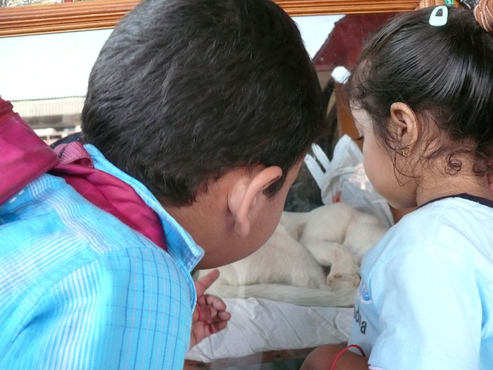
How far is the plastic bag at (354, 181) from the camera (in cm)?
103.8
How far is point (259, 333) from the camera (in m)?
0.850
